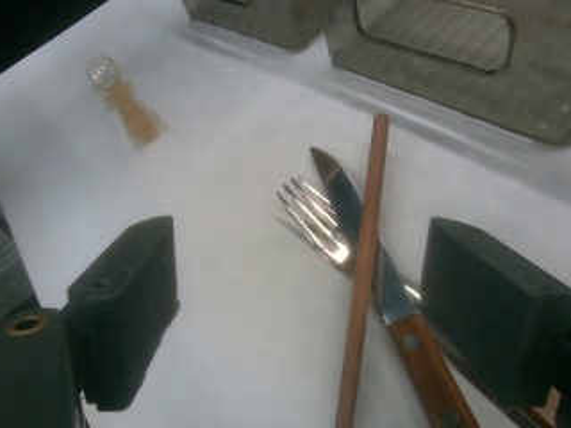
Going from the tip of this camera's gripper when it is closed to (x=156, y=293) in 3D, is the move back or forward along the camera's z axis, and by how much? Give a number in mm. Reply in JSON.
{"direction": "back", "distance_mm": 30}

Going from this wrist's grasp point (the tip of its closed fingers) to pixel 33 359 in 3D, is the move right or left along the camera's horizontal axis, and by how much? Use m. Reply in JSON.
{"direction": "left", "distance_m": 0.039}

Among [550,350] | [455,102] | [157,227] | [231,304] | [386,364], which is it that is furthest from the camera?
[455,102]

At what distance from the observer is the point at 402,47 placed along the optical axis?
0.208 metres

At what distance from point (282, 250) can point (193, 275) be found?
4.9 centimetres

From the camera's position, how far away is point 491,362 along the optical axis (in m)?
0.077

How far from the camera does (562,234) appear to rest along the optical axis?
0.542ft

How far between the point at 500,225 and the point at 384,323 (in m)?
0.067

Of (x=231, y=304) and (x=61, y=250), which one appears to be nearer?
(x=231, y=304)

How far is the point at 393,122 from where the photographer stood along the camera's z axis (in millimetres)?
223

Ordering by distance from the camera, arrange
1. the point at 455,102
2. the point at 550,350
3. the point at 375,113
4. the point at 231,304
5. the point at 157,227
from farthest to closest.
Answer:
the point at 375,113
the point at 455,102
the point at 231,304
the point at 157,227
the point at 550,350

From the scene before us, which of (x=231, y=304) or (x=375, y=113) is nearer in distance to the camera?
(x=231, y=304)

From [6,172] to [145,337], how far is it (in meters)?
0.309

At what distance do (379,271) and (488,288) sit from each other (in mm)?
91

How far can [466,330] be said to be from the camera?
8.4 centimetres

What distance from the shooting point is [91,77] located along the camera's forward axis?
327 mm

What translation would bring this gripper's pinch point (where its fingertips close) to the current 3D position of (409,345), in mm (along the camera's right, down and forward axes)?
(43, 42, 33)

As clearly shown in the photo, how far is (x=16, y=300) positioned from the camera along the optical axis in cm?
110.5

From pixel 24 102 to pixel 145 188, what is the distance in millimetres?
215

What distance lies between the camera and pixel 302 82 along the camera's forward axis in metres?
0.264

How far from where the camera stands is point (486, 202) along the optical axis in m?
0.182

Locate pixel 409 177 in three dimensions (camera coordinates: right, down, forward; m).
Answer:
(0.062, -0.019, 0.200)

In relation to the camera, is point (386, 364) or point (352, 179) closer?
point (386, 364)

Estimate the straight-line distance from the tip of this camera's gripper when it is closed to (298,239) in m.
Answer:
0.085

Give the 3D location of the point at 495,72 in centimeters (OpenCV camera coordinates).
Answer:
(9.3, -6.3, 17.8)

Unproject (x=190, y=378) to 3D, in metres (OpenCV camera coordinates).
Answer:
(-0.043, 0.074, 0.172)

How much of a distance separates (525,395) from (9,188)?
343mm
